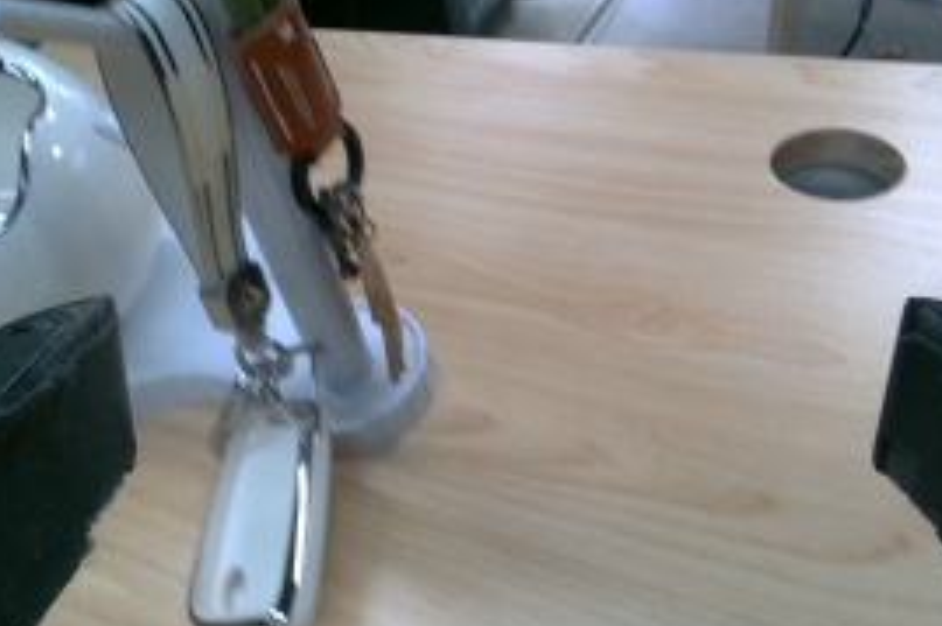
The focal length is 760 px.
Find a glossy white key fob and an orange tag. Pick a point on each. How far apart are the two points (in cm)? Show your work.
Glossy white key fob: pixel (264, 529), depth ≈ 20.1 cm
Orange tag: pixel (281, 71), depth ≈ 17.2 cm
Offset in the image plane ≈ 11.4 cm
Depth offset = 20.1 - 17.2 = 2.9 cm
Distance = sqrt(offset in the image plane^2 + depth offset^2) = sqrt(11.4^2 + 2.9^2) = 11.8 cm
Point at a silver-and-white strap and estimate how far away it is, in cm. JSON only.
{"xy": [176, 124], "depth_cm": 16.3}
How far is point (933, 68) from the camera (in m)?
0.341
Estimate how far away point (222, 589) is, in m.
0.198
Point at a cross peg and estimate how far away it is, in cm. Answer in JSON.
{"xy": [36, 19], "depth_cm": 13.2}
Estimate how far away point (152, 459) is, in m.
0.261
